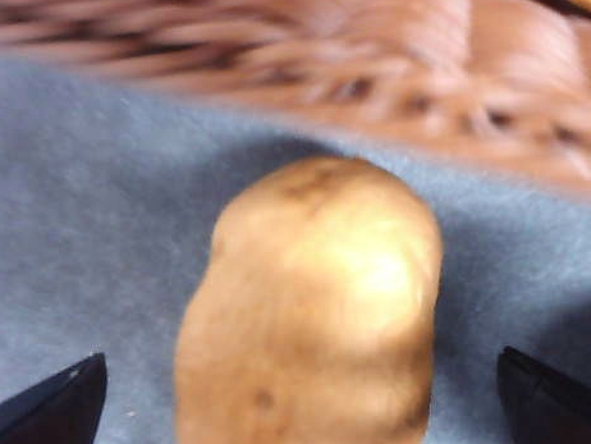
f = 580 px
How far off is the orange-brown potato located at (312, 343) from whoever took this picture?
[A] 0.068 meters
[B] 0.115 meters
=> B
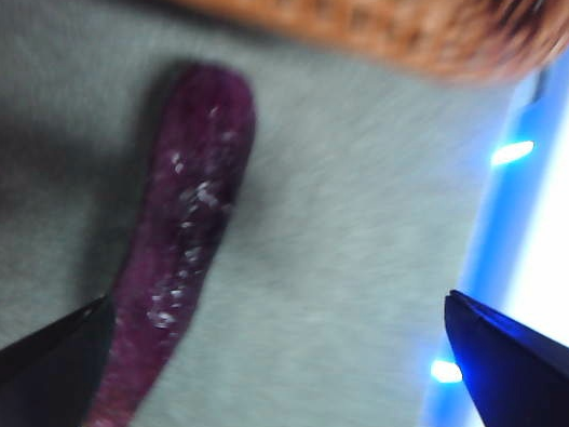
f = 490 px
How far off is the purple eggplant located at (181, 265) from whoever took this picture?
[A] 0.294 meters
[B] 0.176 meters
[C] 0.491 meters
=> B
